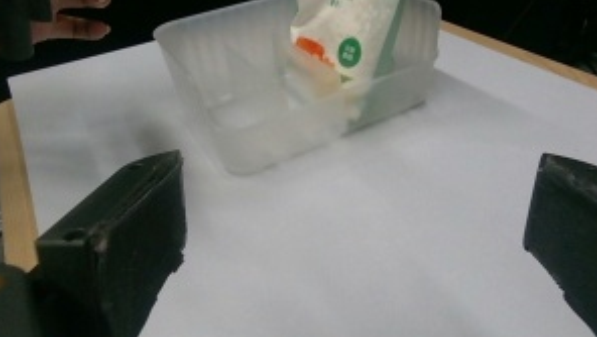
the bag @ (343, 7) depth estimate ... 14.7 inches
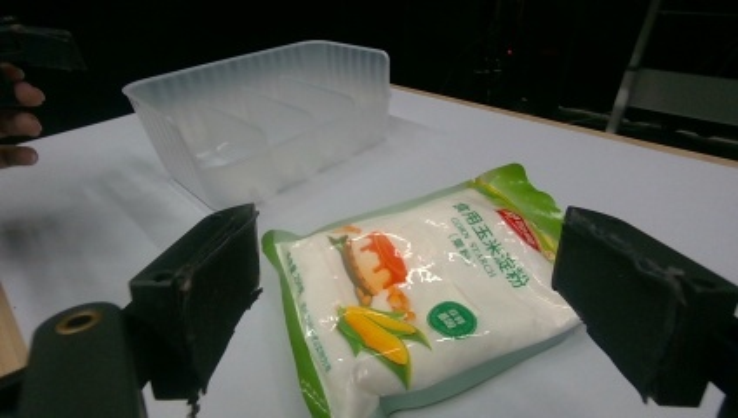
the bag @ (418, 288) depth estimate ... 8.5 inches
